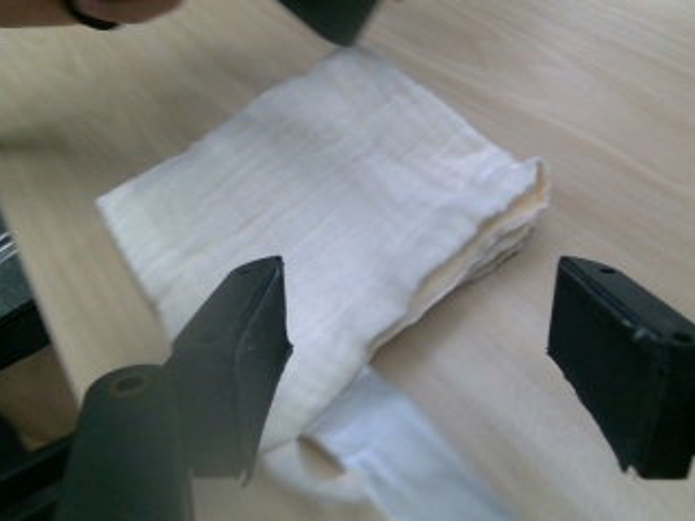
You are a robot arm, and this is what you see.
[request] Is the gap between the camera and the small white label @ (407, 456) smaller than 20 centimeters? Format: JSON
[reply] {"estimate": true}
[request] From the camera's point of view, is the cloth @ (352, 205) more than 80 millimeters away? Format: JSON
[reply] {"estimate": true}
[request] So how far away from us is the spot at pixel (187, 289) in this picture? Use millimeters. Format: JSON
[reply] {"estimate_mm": 199}
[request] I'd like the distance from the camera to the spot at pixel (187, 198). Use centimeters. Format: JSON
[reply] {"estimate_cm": 22.2}
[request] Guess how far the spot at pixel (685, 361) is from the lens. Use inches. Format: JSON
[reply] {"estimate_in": 2.4}
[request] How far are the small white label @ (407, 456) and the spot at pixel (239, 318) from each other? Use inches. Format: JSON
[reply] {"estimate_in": 3.7}
